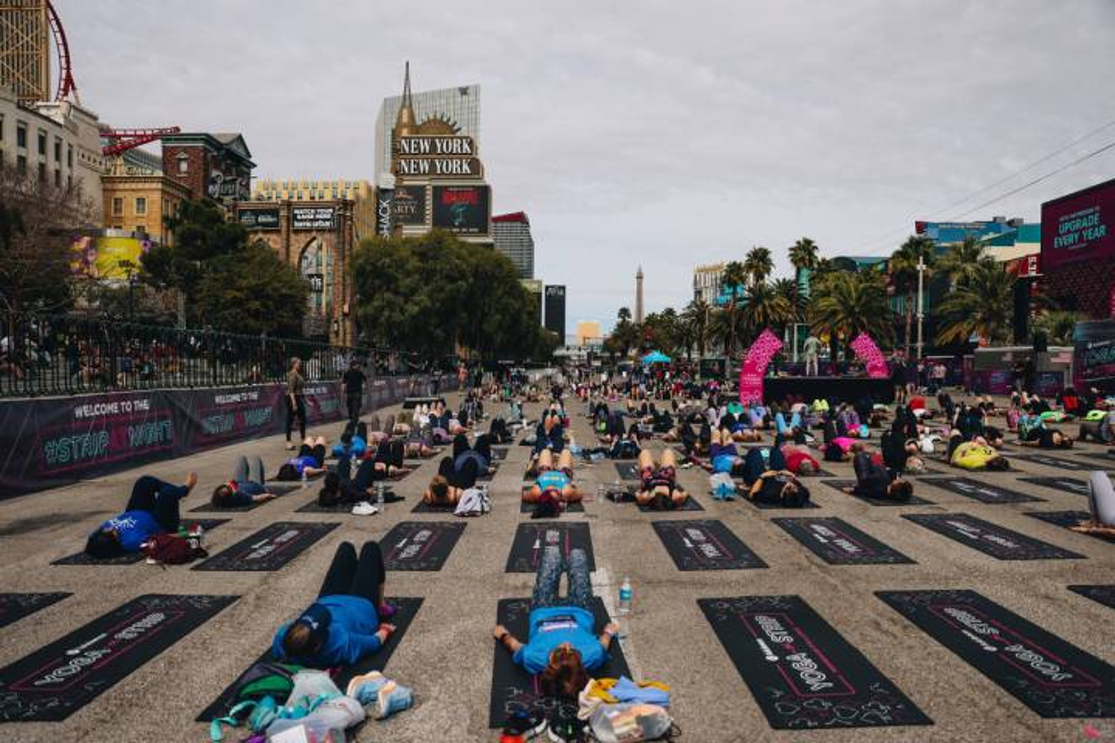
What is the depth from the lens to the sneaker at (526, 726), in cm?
476.2
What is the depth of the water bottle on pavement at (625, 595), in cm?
733.2
